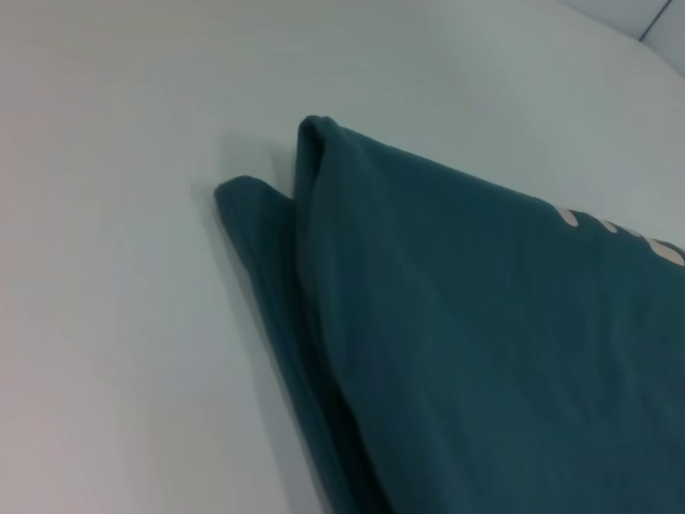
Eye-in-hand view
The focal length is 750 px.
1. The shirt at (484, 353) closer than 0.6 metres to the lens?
Yes
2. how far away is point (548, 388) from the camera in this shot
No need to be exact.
0.31 metres
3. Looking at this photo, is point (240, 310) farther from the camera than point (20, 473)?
Yes
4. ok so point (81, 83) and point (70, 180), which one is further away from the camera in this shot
Point (81, 83)
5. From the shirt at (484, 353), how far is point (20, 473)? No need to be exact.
0.19 metres
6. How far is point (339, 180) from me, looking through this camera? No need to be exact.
0.36 metres
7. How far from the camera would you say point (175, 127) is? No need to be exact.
0.33 metres
